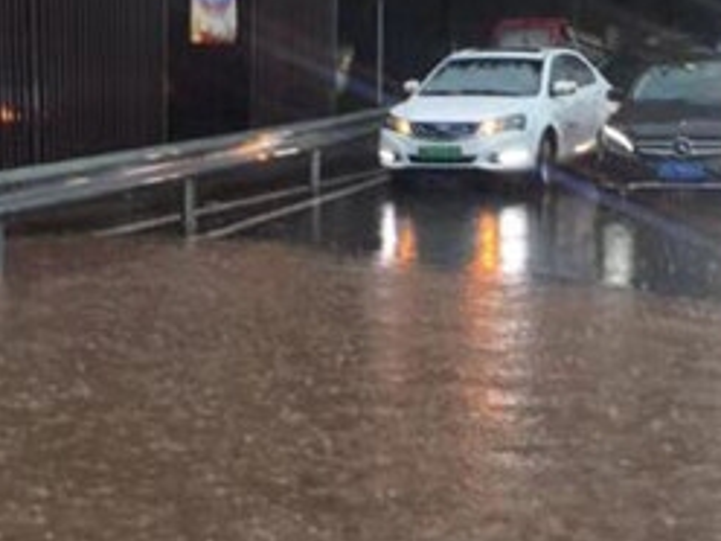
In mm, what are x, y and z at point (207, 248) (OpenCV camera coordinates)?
(-1143, -163, 15537)

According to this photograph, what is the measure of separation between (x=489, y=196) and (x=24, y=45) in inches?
215

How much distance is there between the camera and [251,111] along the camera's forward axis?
74.3 ft

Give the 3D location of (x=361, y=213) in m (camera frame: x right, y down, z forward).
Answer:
(0.02, -0.52, 18.67)

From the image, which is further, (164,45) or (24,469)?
(164,45)

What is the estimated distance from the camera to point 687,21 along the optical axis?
51.7 m

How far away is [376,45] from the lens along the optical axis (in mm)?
36857

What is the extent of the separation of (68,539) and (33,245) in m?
8.48

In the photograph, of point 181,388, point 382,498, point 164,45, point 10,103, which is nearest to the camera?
point 382,498

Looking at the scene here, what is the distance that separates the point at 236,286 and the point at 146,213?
4.90 metres

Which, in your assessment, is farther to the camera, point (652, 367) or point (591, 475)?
point (652, 367)

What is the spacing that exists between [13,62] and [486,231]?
414 cm

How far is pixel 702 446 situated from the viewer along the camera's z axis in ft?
29.2

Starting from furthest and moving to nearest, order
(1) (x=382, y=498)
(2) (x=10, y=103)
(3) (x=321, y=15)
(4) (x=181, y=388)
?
(3) (x=321, y=15)
(2) (x=10, y=103)
(4) (x=181, y=388)
(1) (x=382, y=498)

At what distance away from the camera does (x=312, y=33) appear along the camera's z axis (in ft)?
80.4

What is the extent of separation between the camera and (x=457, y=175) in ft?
71.0

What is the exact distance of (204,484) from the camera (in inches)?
315

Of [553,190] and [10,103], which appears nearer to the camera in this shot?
[10,103]

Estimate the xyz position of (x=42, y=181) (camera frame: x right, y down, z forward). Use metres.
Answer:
(-2.13, -0.59, 13.94)

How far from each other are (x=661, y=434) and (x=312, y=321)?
341cm

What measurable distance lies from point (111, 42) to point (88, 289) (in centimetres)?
610

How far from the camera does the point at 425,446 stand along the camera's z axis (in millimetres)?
8738

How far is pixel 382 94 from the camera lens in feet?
109
